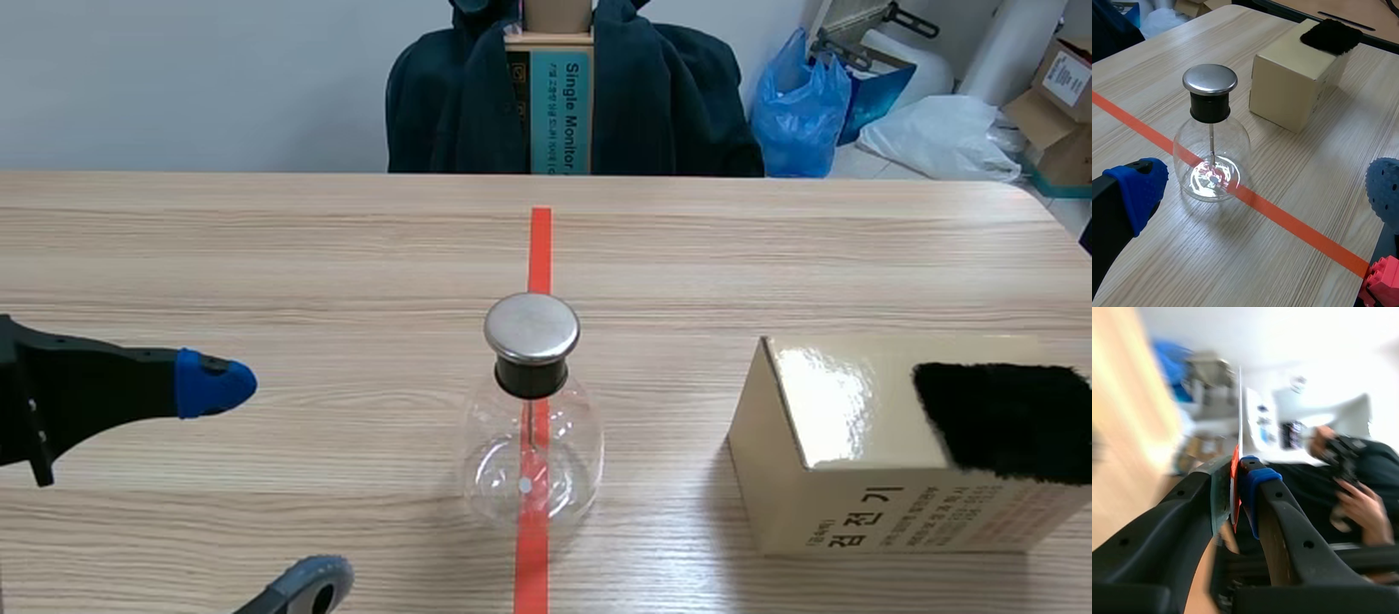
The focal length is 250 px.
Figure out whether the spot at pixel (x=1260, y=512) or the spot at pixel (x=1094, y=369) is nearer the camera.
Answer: The spot at pixel (x=1260, y=512).
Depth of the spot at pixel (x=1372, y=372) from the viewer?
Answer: Approximately 2.14 m.
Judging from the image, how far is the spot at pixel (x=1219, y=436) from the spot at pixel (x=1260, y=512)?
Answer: Approximately 2.31 m.
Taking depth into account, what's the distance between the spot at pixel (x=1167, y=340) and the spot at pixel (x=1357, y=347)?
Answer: Approximately 1.49 m.
